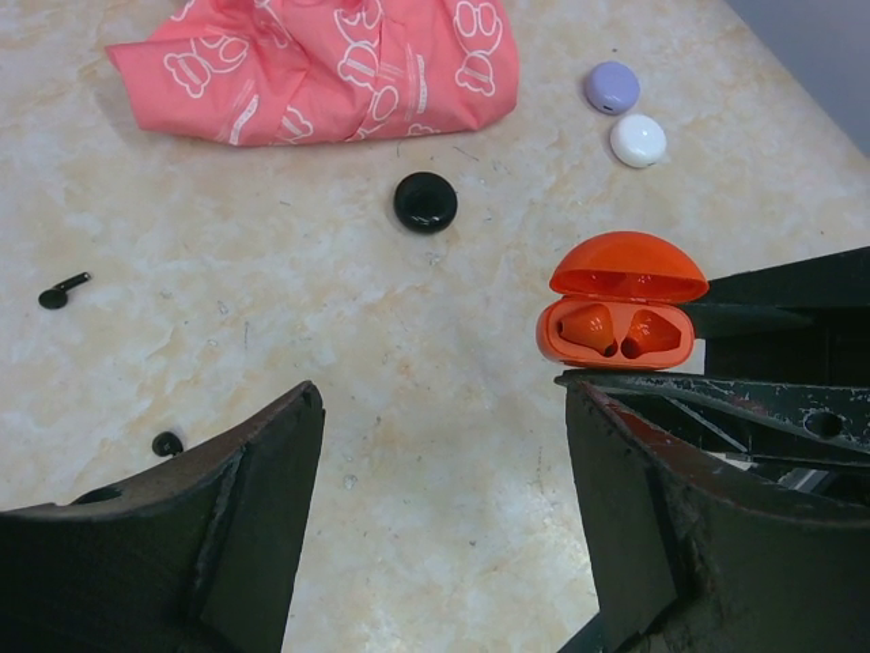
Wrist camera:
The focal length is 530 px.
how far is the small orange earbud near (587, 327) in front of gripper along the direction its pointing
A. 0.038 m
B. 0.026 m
B
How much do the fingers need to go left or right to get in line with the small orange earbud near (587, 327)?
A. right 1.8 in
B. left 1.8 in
A
